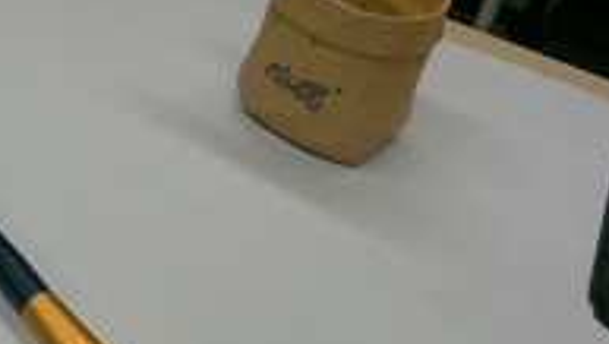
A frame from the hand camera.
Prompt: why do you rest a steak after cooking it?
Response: Resting lets the juices settle back into the meat, so less runs out when you cut it.

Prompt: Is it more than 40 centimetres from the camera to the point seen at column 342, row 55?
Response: no

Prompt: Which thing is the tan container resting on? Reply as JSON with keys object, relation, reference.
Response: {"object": "tan container", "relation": "on", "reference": "light grey-white surface"}

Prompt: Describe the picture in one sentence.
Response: A tan bag-shaped pot with dark lettering stands on a pale surface, with part of a dark and golden-orange object at the lower left and something dark at the right edge.

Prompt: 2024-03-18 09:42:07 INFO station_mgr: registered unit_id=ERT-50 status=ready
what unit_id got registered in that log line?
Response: The registered unit_id is ERT-50.

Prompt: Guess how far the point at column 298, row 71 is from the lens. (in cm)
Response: 30.7 centimetres

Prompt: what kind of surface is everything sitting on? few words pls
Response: A plain, light grey-white tabletop.

